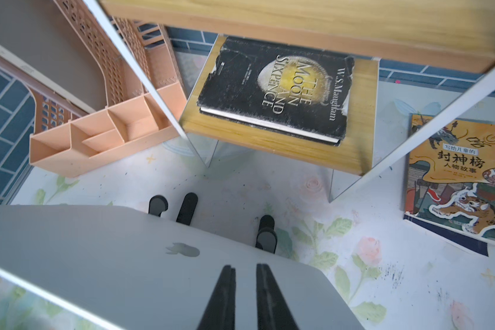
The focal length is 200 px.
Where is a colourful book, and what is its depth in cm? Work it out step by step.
Location: (461, 190)
Edges: (462, 234), (473, 122)
Apparent size = sqrt((473 - 462)^2 + (234 - 122)^2) = 113 px
Actual size ≈ 23.8 cm
Distance = focal length * actual size / apparent size = 200 * 23.8 / 113 = 42.1 cm
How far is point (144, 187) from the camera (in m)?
0.462
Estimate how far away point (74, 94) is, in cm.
39.8
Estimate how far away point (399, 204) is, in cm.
41.1
